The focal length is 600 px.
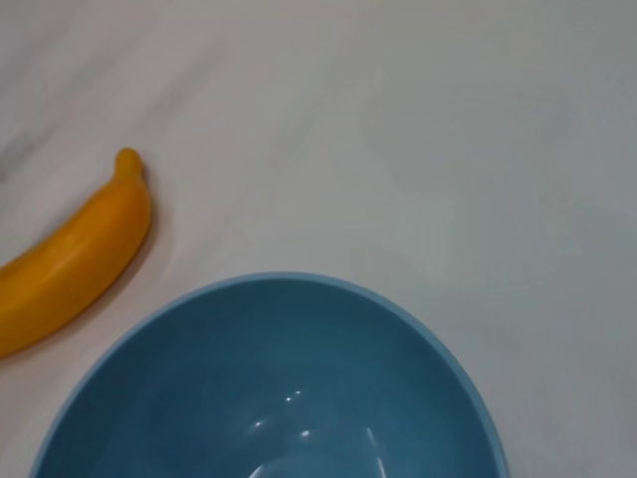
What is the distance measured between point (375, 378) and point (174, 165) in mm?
196

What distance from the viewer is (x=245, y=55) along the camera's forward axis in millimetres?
399

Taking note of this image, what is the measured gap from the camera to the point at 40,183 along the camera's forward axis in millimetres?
380

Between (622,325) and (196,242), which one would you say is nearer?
(622,325)

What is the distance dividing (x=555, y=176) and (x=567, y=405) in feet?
0.362

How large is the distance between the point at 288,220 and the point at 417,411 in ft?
0.437

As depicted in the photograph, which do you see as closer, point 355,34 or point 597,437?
point 597,437

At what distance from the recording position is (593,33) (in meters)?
0.331

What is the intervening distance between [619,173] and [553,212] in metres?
0.036

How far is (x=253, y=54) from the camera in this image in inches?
15.65

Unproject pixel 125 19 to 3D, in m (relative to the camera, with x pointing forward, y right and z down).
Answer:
(0.459, -0.150, -0.167)

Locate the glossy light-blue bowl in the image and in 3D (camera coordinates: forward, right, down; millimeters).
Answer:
[290,389], at (244, -14, 60)

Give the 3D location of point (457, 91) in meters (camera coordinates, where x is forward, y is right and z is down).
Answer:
(0.333, 0.073, -0.082)

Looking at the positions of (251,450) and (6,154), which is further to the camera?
(6,154)

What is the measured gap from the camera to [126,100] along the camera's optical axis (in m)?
0.405

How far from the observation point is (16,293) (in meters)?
0.291

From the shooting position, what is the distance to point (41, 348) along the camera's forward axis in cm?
31.0

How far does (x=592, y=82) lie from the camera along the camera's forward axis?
0.313 m
